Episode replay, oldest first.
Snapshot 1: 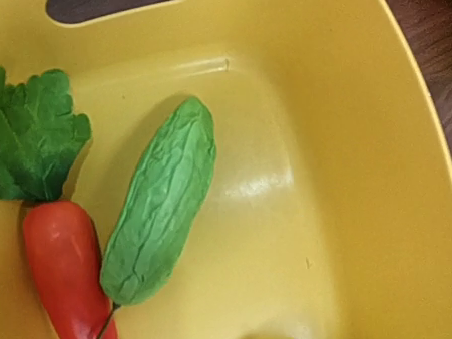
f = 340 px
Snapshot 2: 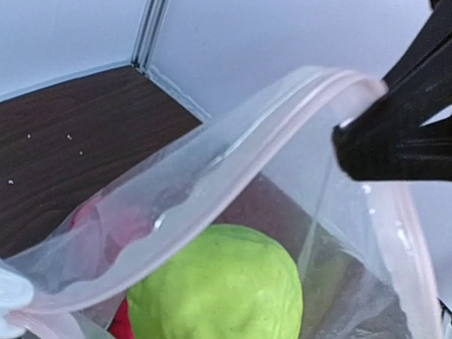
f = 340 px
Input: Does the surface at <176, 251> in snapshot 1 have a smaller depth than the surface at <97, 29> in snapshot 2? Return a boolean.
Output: true
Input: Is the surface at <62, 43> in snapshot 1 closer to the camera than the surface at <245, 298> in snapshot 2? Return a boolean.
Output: false
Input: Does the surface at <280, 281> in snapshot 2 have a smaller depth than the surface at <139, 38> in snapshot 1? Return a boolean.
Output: true
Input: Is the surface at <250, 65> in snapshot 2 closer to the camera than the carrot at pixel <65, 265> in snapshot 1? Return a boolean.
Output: false
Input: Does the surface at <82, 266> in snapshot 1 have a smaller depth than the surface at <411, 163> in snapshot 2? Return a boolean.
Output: false
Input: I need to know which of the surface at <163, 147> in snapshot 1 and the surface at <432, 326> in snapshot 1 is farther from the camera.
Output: the surface at <163, 147> in snapshot 1
